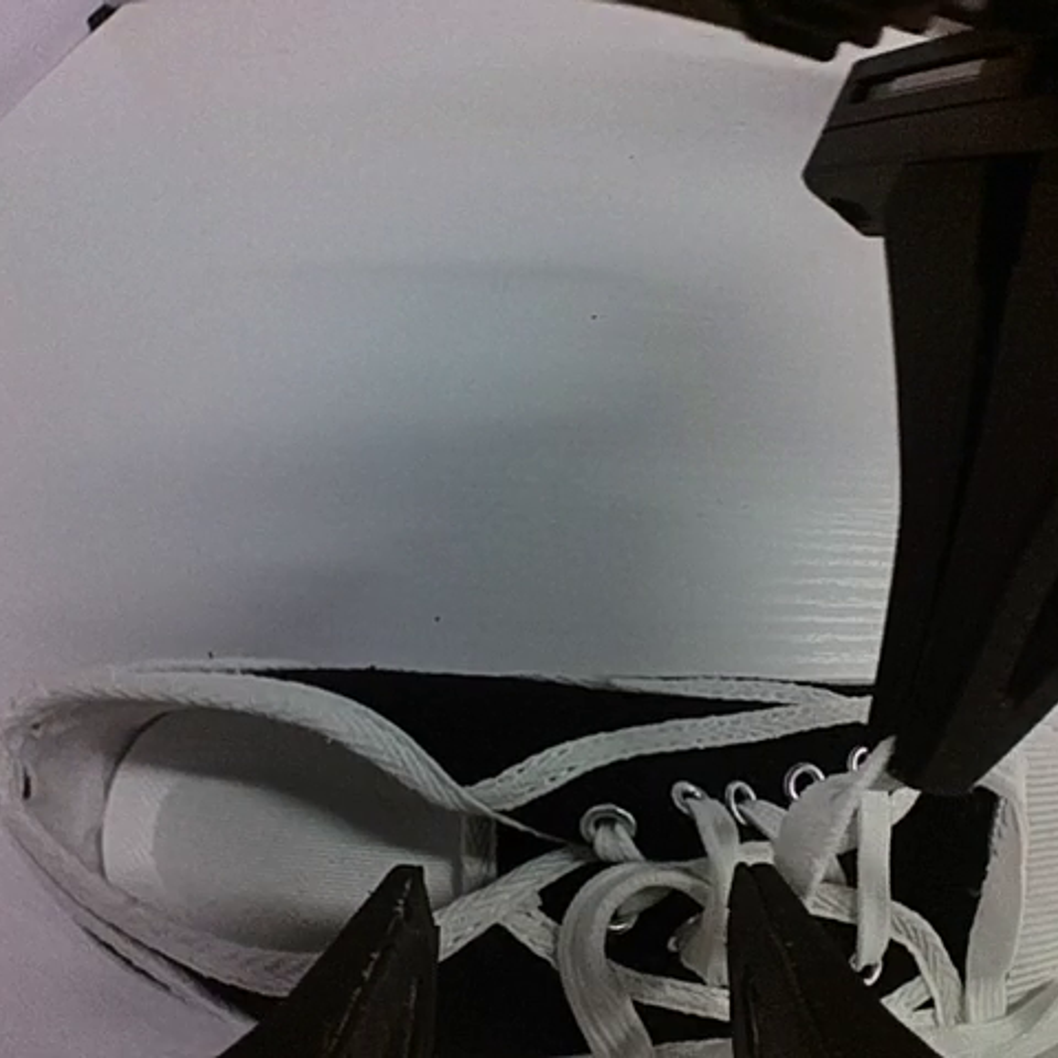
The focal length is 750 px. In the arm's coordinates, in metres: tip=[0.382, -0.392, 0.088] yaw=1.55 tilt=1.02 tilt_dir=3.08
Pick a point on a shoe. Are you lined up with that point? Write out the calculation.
Shoe: at (455, 717)
Spot straight below the gripper: (582, 907)
Gap right in the picture ≈ -0.021 m
Gap up in the picture ≈ 0.030 m
Picture right, in the arm's axes = (cos(yaw), sin(yaw)) = (cos(1.55), sin(1.55)) = (0.021, 1.000)
Picture up, in the arm's axes = (-sin(yaw), cos(yaw)) = (-1.000, 0.021)
Move = gap right · picture right + gap up · picture up = -0.021 · (0.021, 1.000) + 0.030 · (-1.000, 0.021) = (-0.030, -0.020) m
Target = tip + move = (0.382, -0.392) + (-0.030, -0.020) = (0.352, -0.412) m
Distance to move = √((-0.030)² + (-0.020)²) = 0.036 m
Lined up (within 0.02 m)? 0.036 ≥ 0.02, so no
